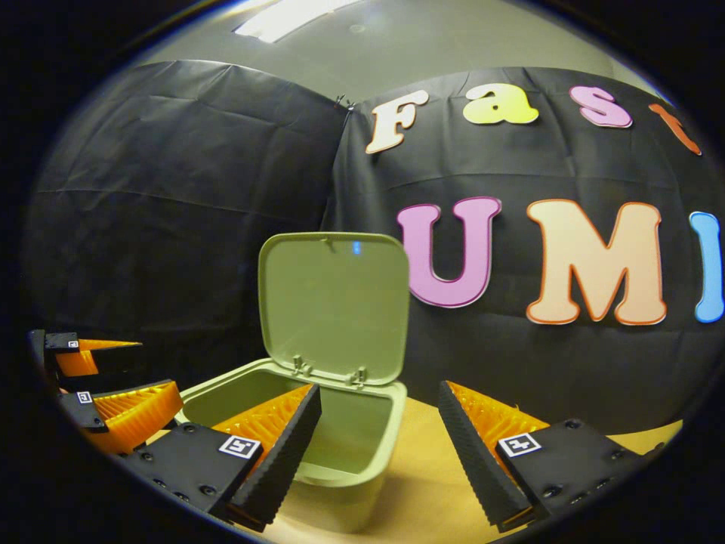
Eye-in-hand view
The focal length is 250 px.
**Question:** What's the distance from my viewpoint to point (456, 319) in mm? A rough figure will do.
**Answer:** 562 mm

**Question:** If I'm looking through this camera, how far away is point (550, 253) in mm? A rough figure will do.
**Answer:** 412 mm

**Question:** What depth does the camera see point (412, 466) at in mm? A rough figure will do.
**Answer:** 319 mm

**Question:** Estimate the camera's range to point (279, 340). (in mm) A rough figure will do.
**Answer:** 299 mm

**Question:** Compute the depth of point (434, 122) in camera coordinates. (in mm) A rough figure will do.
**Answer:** 655 mm

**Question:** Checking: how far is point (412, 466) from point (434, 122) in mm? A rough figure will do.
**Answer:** 1037 mm

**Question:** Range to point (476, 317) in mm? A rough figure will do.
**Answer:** 526 mm

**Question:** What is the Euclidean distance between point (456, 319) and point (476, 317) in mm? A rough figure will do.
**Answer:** 52 mm

